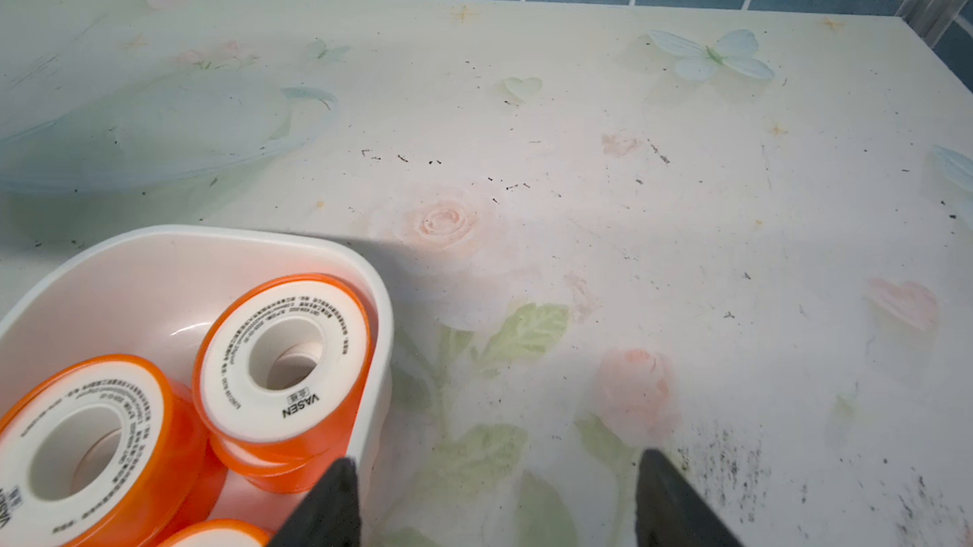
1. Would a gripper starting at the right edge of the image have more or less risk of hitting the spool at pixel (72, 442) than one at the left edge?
Less.
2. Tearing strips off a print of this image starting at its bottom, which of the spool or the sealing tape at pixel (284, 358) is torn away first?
The spool.
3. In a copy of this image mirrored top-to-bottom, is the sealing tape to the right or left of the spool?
Right.
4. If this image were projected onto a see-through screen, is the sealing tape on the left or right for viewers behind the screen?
Right.
